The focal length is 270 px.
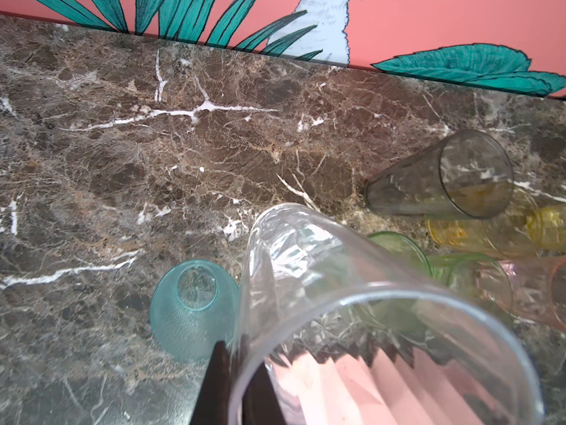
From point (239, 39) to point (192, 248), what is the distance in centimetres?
28.8

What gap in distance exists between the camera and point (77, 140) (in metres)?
0.307

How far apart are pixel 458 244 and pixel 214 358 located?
1.547 ft

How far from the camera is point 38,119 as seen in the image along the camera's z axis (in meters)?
0.294

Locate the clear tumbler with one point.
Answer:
(338, 300)

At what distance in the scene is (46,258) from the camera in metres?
0.287

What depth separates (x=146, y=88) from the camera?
0.339 m

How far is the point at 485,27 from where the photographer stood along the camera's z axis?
402 mm

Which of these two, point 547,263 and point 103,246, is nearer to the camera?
point 103,246

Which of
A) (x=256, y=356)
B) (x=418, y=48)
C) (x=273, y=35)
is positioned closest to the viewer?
(x=256, y=356)

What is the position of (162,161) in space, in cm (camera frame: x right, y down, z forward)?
(-16.0, -6.3, 33.9)

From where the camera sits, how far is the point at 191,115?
355 mm

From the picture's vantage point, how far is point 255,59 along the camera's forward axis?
390 mm

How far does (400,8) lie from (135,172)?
15.14 inches

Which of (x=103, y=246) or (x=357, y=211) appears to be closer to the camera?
(x=103, y=246)

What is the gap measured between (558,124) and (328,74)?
0.412 m

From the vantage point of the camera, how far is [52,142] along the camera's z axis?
29.8cm

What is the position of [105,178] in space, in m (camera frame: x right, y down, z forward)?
(-0.228, -0.041, 0.315)
